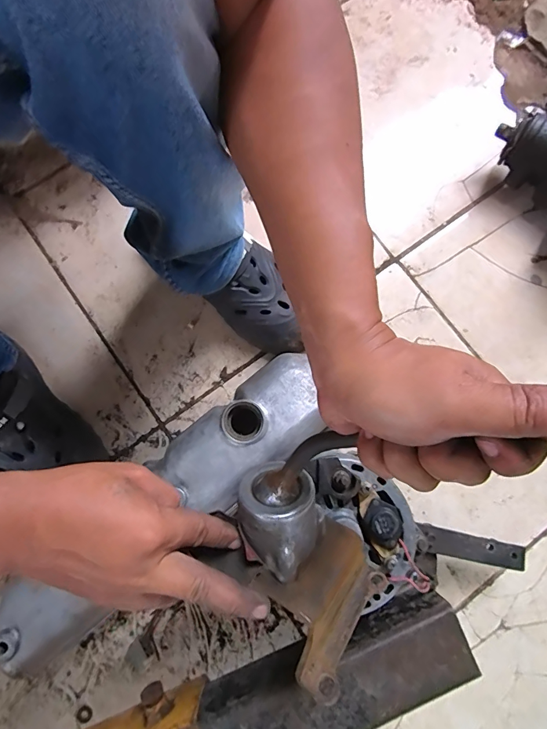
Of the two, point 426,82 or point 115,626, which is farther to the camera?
point 426,82

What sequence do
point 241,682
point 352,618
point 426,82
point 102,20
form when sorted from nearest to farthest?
point 102,20 → point 352,618 → point 241,682 → point 426,82

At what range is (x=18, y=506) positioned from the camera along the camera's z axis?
0.724 ft

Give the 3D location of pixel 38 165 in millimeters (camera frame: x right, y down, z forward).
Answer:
(-335, -283, 564)

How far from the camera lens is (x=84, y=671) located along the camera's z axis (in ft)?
1.536

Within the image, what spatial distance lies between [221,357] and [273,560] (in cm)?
30.5

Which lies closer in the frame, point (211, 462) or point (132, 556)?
point (132, 556)

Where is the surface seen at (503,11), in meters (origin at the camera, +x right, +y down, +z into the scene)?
(0.364, -0.559, 0.628)

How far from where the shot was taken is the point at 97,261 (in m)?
0.557

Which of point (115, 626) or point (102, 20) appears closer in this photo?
point (102, 20)

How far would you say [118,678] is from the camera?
46.5 centimetres

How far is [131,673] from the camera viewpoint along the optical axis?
1.535 ft

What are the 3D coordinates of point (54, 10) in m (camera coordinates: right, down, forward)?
(-0.084, -0.135, 0.152)

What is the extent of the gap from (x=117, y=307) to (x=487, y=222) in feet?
1.780

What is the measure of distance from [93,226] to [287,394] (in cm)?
37.6

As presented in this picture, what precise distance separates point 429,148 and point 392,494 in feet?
1.710

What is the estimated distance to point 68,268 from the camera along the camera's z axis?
556mm

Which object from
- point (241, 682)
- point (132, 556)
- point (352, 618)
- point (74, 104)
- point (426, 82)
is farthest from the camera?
point (426, 82)

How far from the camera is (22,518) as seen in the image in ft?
0.717

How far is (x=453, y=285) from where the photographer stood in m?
0.558

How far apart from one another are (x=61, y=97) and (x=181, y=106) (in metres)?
0.056

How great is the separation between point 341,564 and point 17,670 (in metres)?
0.356

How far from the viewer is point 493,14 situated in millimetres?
631
